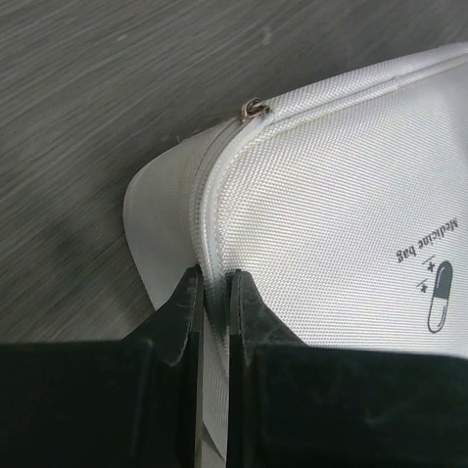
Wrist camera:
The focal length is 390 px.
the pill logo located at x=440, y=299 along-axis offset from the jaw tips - 2.4 centimeters.
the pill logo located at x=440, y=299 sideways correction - 12.3 centimeters right.
